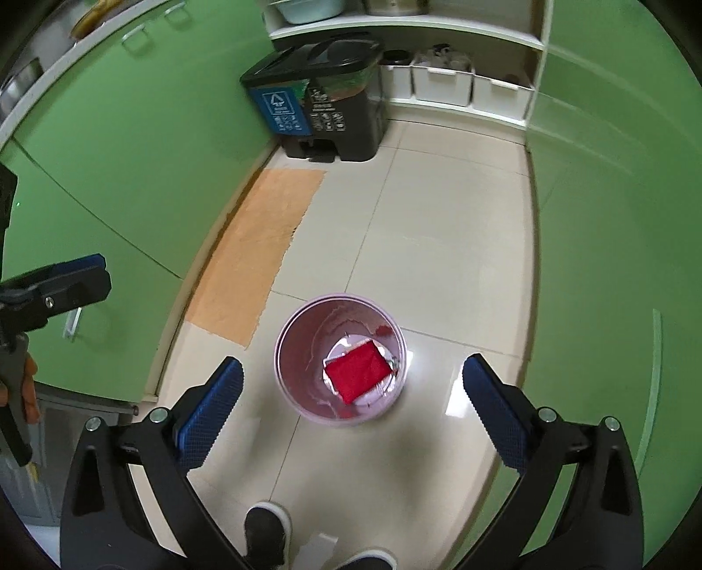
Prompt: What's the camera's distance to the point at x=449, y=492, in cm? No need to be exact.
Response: 43 centimetres

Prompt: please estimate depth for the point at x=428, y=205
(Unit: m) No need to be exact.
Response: 0.72 metres

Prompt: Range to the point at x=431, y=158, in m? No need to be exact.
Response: 0.79 metres

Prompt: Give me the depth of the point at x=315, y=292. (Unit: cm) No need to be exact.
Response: 68 centimetres

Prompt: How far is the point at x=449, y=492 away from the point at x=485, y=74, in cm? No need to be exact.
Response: 126 centimetres

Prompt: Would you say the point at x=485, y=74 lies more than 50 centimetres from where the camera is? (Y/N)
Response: Y

